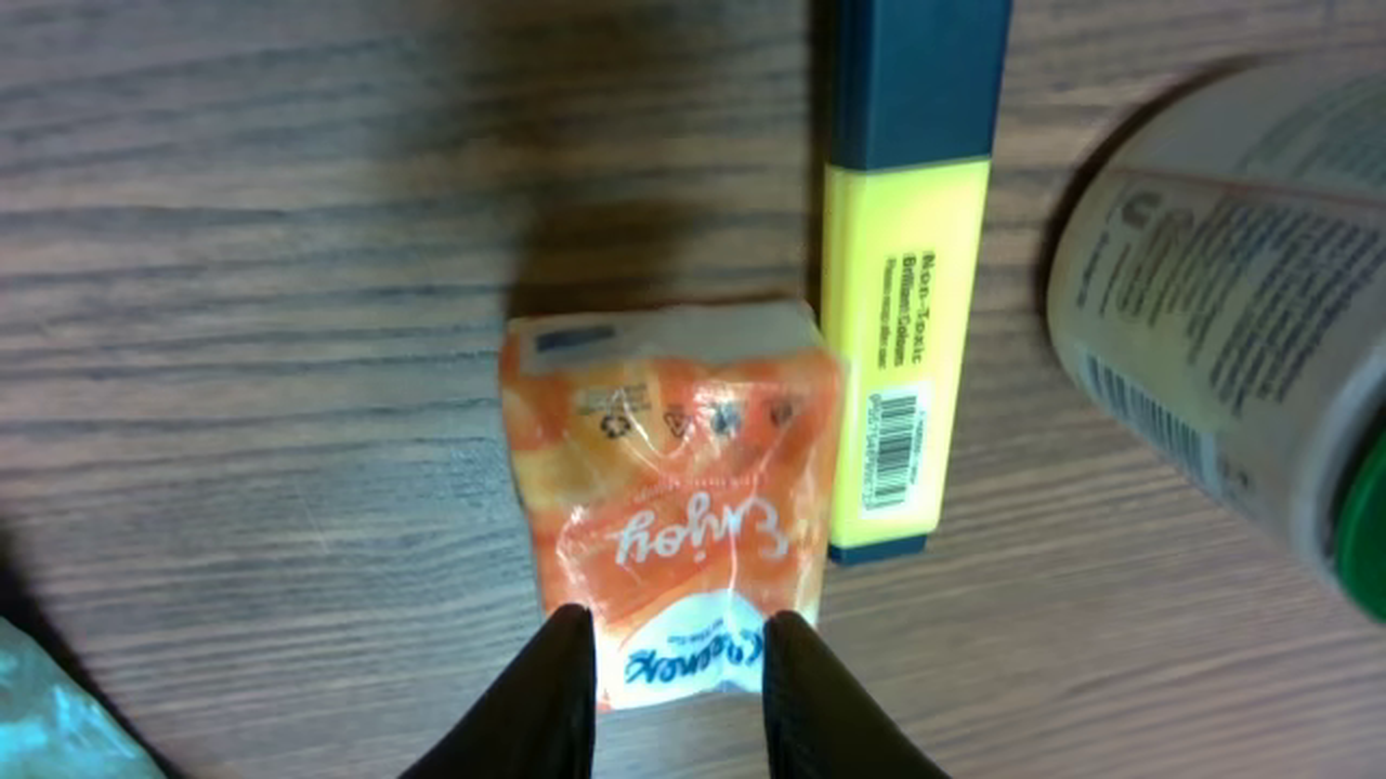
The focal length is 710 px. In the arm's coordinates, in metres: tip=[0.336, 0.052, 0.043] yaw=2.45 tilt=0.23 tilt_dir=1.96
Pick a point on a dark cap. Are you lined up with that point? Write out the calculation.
Dark cap: at (921, 46)
Going straight down, the gripper lands at: (668, 571)
Offset right in the image ≈ 0.039 m
Offset up in the image ≈ 0.070 m
Image right, in the arm's axes = (cos(yaw), sin(yaw)) = (cos(2.45), sin(2.45)) = (-0.770, 0.638)
Image up, in the arm's axes = (-sin(yaw), cos(yaw)) = (-0.638, -0.770)
Move = offset right * image right + offset up * image up = 0.039 * (-0.770, 0.638) + 0.070 * (-0.638, -0.770) = (-0.075, -0.029) m
Target = tip + move = (0.336, 0.052) + (-0.075, -0.029) = (0.261, 0.023) m
Length of the move = sqrt((-0.075)^2 + (-0.029)^2) = 0.080 m
Lined up (within 0.02 m)? 0.080 >= 0.02, so no
